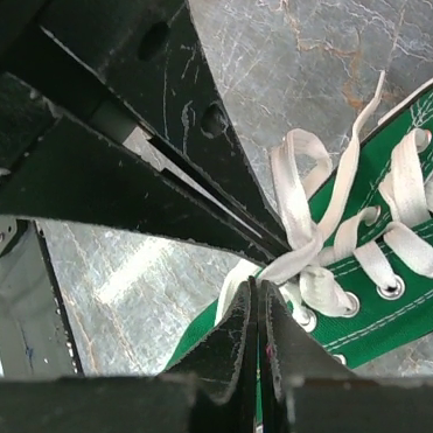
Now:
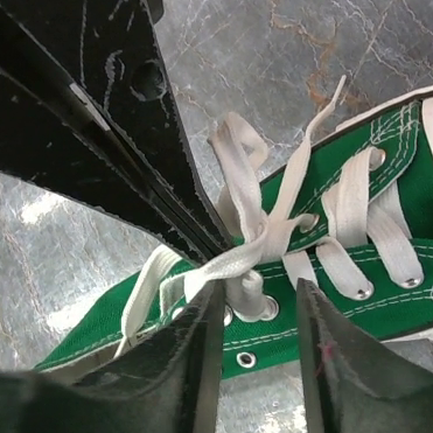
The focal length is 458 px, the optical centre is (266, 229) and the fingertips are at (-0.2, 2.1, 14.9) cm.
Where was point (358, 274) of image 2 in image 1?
[430, 251]
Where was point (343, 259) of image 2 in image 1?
[411, 239]
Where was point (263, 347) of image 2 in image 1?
[351, 346]
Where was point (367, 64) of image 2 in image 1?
[395, 60]
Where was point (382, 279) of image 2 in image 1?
out of view
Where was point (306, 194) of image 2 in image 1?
[361, 189]
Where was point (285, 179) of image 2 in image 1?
[337, 181]
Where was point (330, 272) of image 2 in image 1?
[402, 254]
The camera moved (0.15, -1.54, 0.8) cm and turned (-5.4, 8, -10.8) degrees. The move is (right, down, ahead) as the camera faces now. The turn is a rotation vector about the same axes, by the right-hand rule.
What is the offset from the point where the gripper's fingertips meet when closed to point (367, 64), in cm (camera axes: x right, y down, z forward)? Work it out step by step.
In image 1: (395, 60)
Lens distortion: small
Corrected for the turn = (395, 60) rotated by (5.4, -8, 10.8) degrees = (365, 38)
Parallax in y = 38 − 64 = -26 px
Pixels from centre = 38 − 229 = -191 px
Depth = (focal length × move down − pixels from centre × move ahead) ÷ parallax = (458 × (-1.54) − (-191) × 0.8) ÷ (-26) = (-705.32 − (-152.8)) ÷ (-26) = -552.52 ÷ (-26) = 21.3 cm
Right of the camera = (x − centre x) × depth ÷ focal length = (367 − 266) × 21.3 ÷ 458 = 4.7 cm
Down from the camera = (y − centre y) × depth ÷ focal length = (64 − 229) × 21.3 ÷ 458 = -7.7 cm
From the fingertips = (right, down, depth) − fingertips = (4.7, -7.7, 21.3) − (-0.2, 2.1, 14.9) = (4.9, -9.8, 6.4) cm
Is that point where the fingertips would close? no
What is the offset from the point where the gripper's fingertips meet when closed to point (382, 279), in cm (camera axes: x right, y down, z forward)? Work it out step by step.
In image 1: out of view, so can't triangulate
Depth ≈ 15.5 cm
Right of the camera = (x − centre x) × depth ÷ focal length = (382 − 266) × 15.5 ÷ 458 = 3.9 cm
Down from the camera = (y − centre y) × depth ÷ focal length = (279 − 229) × 15.5 ÷ 458 = 1.7 cm
From the fingertips = (right, down, depth) − fingertips = (3.9, 1.7, 15.5) − (-0.2, 2.1, 14.9) = (4.1, -0.4, 0.6) cm
Is that point where the fingertips would close? maybe
